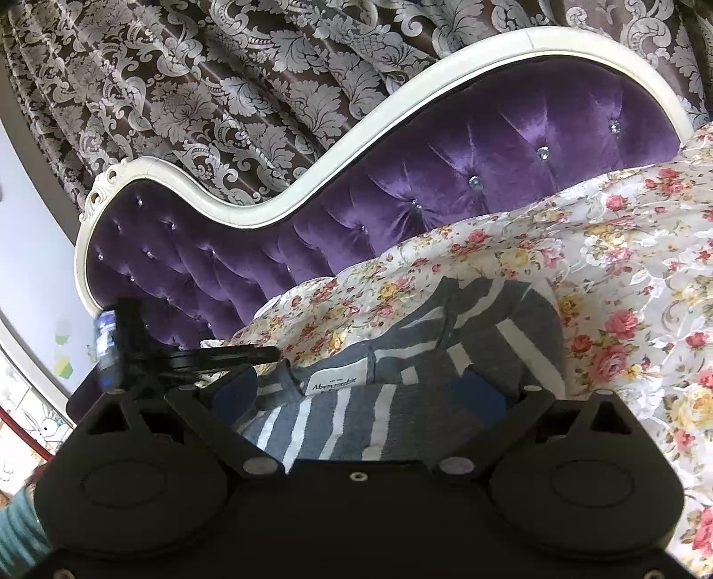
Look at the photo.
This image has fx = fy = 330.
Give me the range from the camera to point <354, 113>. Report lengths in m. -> ~0.441m.
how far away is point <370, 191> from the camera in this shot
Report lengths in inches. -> ~17.4in.
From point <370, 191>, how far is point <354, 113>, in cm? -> ~12.8cm.
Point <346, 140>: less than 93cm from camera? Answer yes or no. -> Yes.
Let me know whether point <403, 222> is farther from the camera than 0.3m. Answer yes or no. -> Yes.
